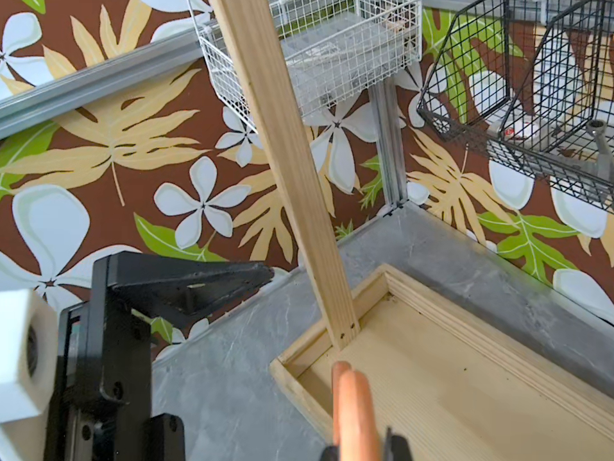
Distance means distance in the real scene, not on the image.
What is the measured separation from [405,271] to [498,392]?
248 mm

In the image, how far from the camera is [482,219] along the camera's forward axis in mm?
728

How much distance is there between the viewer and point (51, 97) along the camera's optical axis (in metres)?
0.518

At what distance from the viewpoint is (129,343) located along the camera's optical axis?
230 mm

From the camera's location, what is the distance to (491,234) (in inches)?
28.65

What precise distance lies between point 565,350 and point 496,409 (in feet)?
0.435

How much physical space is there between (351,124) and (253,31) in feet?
1.427

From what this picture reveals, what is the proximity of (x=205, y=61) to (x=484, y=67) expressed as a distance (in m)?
0.379

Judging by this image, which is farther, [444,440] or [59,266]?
[59,266]

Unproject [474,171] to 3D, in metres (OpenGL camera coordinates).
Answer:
(0.279, 0.091, -0.691)

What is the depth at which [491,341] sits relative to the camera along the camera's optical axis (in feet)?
1.799

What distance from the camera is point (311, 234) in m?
0.523

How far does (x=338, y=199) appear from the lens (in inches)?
34.04

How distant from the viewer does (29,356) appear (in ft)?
0.491

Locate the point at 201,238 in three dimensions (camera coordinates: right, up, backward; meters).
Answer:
(-0.173, -0.012, -0.737)

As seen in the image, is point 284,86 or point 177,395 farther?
point 177,395

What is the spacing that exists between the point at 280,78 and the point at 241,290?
24.1 cm

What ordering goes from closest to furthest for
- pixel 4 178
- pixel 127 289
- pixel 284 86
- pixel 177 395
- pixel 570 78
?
pixel 127 289 < pixel 284 86 < pixel 570 78 < pixel 4 178 < pixel 177 395

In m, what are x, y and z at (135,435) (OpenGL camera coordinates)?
(-0.083, -0.093, -0.221)

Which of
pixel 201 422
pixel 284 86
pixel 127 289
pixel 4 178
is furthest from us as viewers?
pixel 201 422

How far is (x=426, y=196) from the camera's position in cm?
84.8

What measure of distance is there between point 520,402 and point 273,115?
17.11 inches

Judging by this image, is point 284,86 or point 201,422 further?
point 201,422
